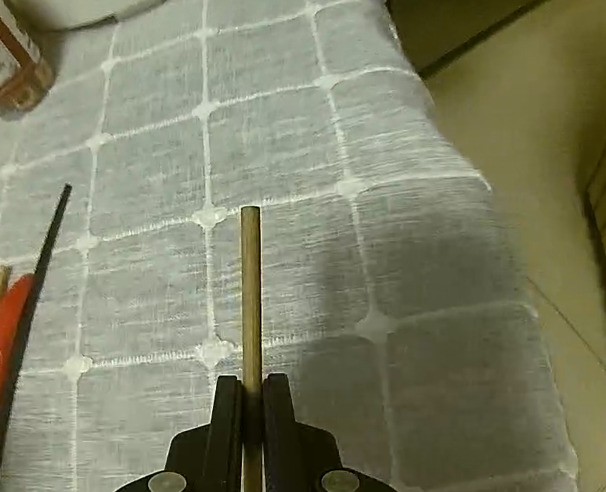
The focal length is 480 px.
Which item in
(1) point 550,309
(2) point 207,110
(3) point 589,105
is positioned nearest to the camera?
(2) point 207,110

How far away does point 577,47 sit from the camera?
648 mm

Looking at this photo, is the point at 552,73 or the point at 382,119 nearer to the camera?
the point at 382,119

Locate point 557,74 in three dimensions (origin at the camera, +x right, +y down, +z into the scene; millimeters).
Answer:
(389, -260, 626)

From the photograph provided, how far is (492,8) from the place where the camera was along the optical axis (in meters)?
0.621

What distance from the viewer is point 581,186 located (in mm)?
540

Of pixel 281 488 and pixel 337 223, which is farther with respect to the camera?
pixel 337 223

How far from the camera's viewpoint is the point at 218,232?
227mm

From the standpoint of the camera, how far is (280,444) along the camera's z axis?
0.284ft

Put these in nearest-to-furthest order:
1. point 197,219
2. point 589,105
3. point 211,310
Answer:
point 211,310
point 197,219
point 589,105

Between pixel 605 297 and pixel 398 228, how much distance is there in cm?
40.9

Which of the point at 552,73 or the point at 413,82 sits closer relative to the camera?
the point at 413,82

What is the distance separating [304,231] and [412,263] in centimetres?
5.0

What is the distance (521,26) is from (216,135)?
66.4cm

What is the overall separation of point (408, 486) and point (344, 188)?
0.133 meters

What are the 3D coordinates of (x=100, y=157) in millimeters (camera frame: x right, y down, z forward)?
(-119, -54, 265)

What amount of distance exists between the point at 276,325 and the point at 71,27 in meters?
0.291

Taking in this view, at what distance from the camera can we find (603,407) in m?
0.424

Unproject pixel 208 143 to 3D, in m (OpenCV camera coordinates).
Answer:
(-0.050, -0.055, 0.252)

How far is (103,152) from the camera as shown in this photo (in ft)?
0.872

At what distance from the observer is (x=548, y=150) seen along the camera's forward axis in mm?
570

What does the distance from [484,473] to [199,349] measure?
12.9 centimetres

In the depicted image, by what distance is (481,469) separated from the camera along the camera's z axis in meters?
0.159
